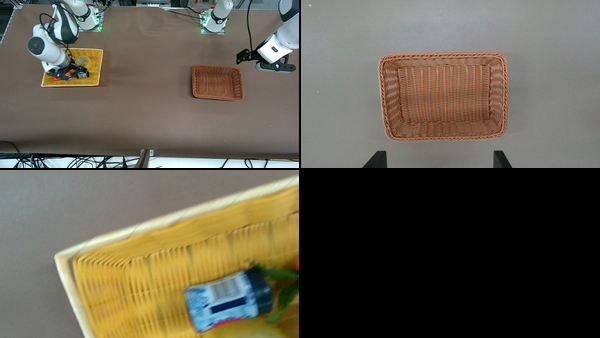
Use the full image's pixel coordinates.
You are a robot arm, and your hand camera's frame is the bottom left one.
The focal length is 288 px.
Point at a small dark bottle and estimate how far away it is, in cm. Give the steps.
Position in the image: (229, 300)
Endpoints: (189, 311), (270, 287)
Apparent span = √((270 − 189)² + (311 − 287)²) = 84 px
Physical span ≈ 7.9 cm
Distance = focal length × physical span ÷ apparent span = 288 × 7.9 ÷ 84 = 27.1 cm
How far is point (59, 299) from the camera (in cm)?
31.4
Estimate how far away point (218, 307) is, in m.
0.266
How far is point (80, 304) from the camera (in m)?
0.253
